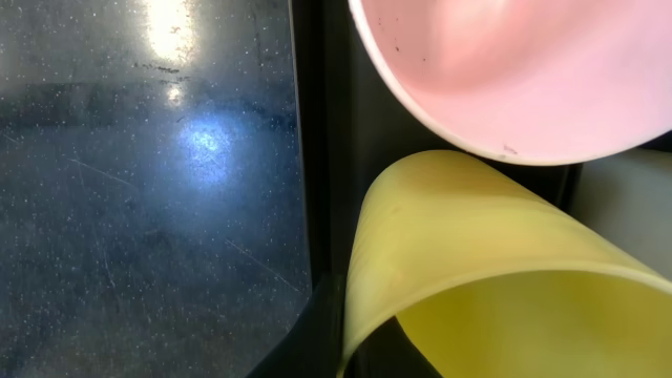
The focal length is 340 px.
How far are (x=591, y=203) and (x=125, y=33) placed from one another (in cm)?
19.4

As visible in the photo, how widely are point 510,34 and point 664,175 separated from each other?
0.228ft

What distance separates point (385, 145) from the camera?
0.473 feet

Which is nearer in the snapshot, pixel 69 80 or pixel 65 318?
pixel 69 80

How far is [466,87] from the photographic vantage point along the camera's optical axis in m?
0.12

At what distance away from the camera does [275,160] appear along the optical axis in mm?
150

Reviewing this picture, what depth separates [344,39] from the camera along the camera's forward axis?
0.13 meters

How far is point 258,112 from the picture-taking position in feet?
0.47

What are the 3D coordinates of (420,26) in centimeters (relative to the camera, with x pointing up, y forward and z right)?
(5.9, 12.3, 3.4)

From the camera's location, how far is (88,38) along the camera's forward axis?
0.426ft

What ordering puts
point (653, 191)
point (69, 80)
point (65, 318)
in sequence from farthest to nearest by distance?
1. point (65, 318)
2. point (69, 80)
3. point (653, 191)

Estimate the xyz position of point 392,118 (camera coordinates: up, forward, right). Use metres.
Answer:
(0.030, 0.140, 0.026)

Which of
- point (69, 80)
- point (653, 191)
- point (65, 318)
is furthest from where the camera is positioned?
point (65, 318)

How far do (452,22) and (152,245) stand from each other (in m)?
0.16

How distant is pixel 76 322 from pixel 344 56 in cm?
18.7

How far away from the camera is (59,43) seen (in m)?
0.13

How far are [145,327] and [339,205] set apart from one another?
12.3cm

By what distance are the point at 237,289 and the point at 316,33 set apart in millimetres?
125

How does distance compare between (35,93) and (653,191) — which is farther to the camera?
(35,93)

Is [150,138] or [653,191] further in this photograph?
[150,138]

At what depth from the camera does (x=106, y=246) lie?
15.9 cm

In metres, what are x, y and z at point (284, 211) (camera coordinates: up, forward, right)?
(-0.010, 0.159, -0.021)

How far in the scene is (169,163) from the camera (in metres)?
0.15
